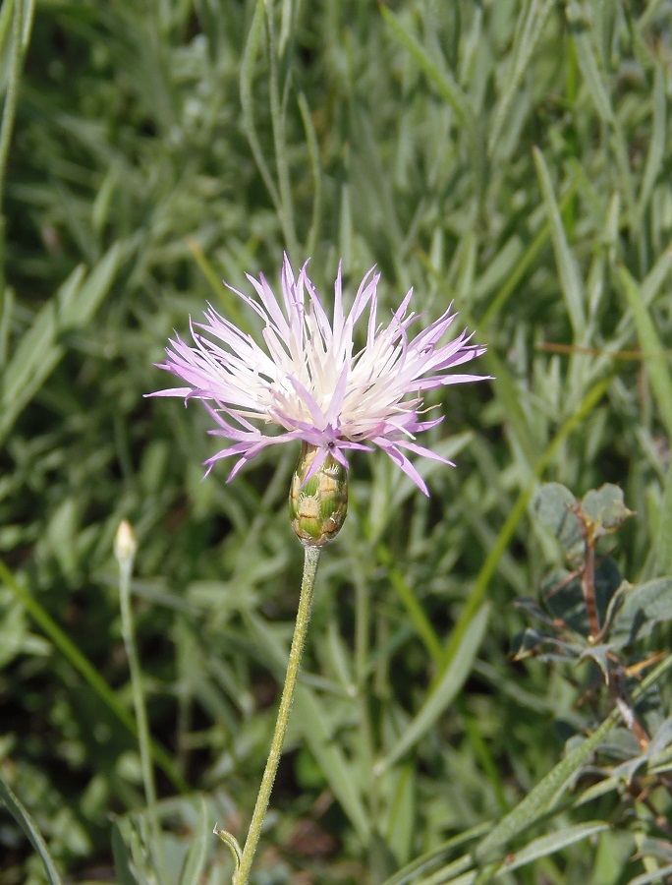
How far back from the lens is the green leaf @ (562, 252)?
25.5 centimetres

